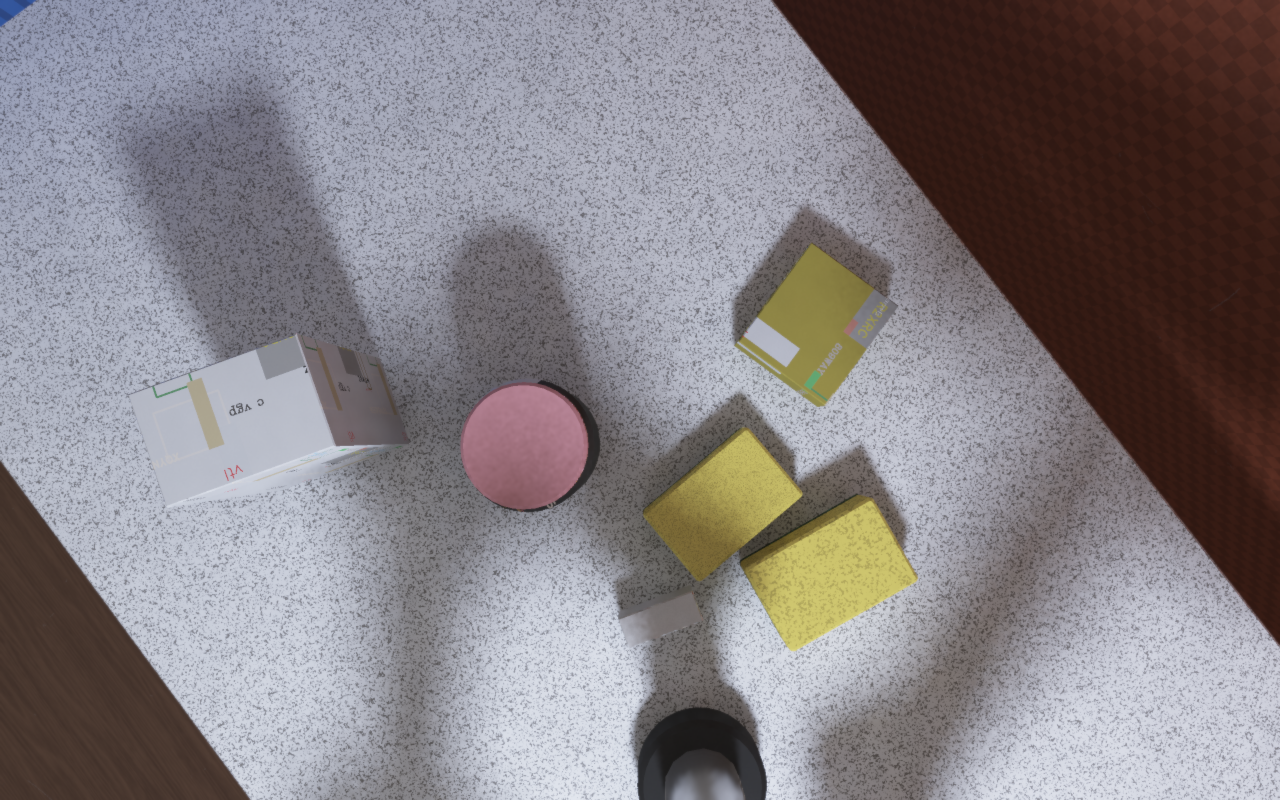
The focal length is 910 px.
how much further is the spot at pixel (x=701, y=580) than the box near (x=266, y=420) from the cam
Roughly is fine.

13 centimetres

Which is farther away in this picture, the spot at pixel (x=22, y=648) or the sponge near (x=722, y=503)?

the spot at pixel (x=22, y=648)

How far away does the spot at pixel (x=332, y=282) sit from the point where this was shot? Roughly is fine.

65 centimetres

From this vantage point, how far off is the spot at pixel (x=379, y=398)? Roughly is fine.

61 centimetres

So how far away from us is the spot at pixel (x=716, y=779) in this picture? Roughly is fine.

55 centimetres

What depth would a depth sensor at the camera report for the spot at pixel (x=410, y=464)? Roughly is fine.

65 centimetres

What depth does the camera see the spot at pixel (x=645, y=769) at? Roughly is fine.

60 centimetres

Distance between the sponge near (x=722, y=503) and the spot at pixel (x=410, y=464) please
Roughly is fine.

22 centimetres

